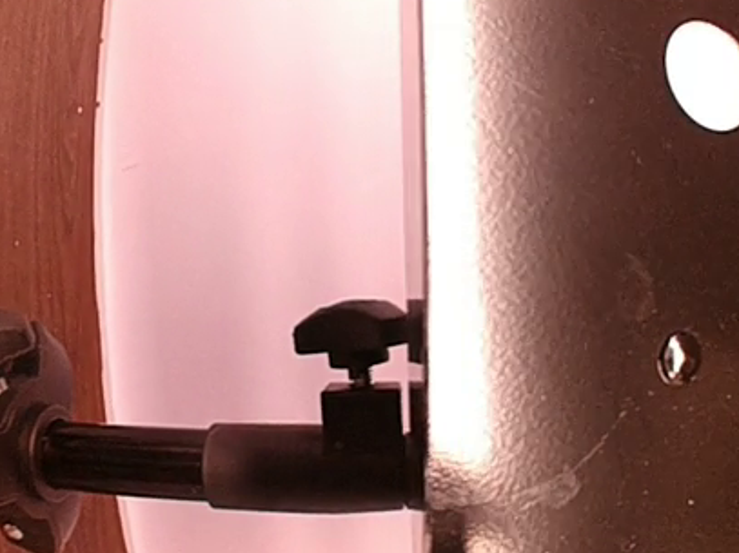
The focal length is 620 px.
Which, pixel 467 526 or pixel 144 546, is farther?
pixel 144 546

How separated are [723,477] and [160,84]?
0.762 meters

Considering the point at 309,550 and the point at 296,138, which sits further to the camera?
the point at 296,138

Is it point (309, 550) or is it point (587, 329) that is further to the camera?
point (309, 550)

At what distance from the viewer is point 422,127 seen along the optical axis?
0.301ft

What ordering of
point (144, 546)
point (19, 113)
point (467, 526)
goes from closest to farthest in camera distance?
point (467, 526), point (19, 113), point (144, 546)

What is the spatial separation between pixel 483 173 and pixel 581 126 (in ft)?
0.062

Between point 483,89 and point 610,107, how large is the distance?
22 mm

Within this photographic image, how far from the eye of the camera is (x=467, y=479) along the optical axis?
91 millimetres

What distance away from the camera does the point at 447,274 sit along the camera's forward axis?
0.300 ft

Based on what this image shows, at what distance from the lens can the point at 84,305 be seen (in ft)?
2.150

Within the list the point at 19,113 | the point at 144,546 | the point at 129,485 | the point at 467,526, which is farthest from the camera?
the point at 144,546

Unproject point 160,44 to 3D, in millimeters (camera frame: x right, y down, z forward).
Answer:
(-274, -300, 733)

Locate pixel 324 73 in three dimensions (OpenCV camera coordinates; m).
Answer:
(-0.054, -0.233, 0.683)

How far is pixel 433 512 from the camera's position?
9.1 cm

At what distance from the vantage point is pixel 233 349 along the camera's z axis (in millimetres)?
664

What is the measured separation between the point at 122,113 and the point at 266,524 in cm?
52.9

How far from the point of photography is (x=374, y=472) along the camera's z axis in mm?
132

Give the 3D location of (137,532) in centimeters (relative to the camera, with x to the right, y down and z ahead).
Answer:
(-28.0, 30.0, 65.5)

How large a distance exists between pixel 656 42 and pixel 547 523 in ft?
0.279

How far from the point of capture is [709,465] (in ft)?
0.315

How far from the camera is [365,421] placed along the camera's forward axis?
13.4 cm

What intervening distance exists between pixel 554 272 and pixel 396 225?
0.556m
